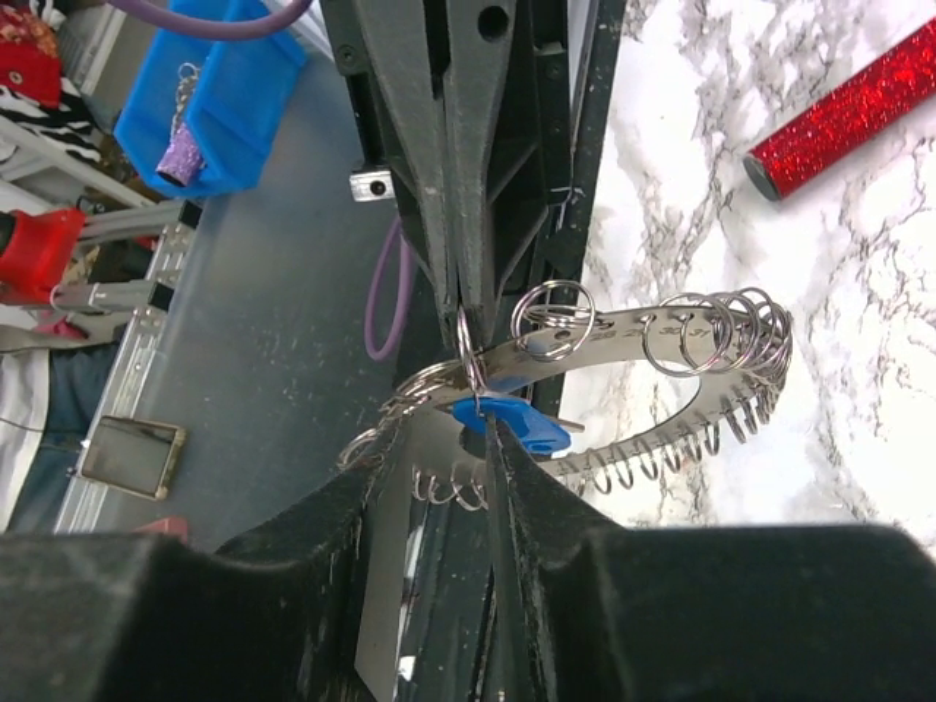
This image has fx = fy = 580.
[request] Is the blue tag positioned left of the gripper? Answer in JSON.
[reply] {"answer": false}
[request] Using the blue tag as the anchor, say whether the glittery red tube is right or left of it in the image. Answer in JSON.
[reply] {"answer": "right"}
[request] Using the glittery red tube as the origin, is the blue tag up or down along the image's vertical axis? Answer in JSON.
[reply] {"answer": "down"}
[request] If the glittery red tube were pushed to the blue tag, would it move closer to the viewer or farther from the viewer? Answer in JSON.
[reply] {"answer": "closer"}
